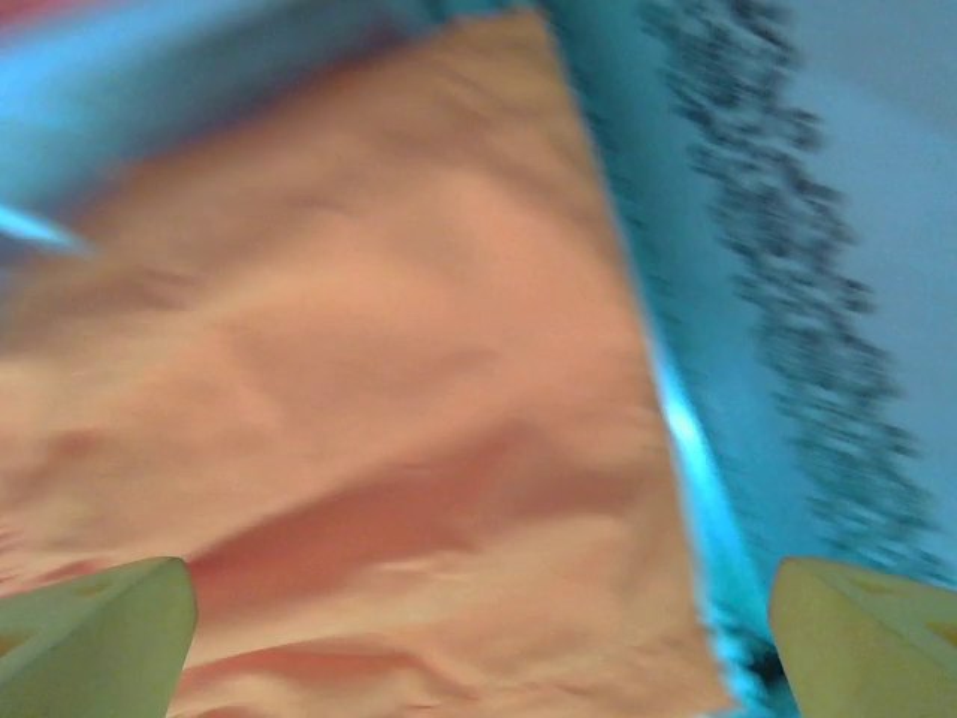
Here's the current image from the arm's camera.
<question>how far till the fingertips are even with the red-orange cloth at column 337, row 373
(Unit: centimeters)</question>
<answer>10.4 cm</answer>
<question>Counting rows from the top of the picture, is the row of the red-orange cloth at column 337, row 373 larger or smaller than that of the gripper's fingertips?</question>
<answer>smaller</answer>
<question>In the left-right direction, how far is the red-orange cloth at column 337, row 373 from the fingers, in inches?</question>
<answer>1.8 in to the left</answer>
